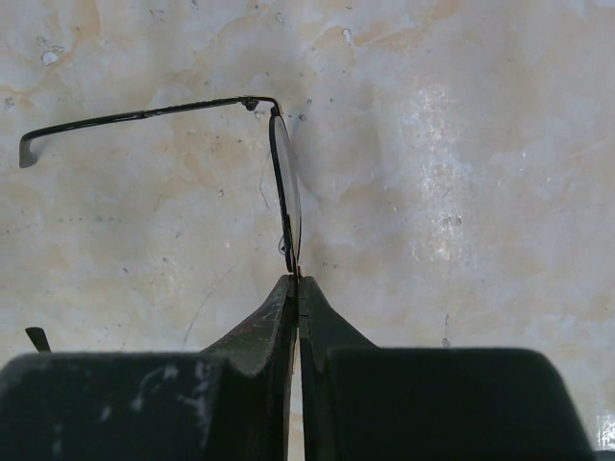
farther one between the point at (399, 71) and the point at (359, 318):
point at (359, 318)
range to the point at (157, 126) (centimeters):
18.1
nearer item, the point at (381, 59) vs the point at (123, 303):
point at (381, 59)
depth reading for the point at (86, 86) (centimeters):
17.8
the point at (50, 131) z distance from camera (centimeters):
18.6
